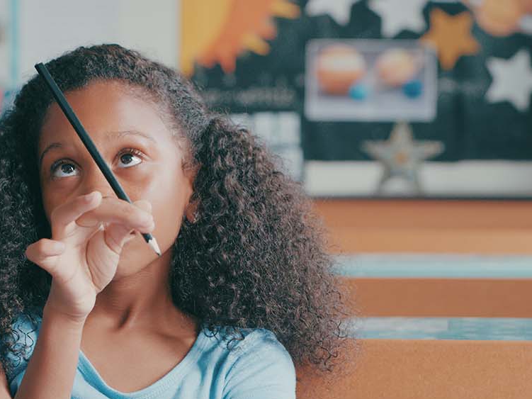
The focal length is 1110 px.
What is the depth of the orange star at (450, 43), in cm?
508.2
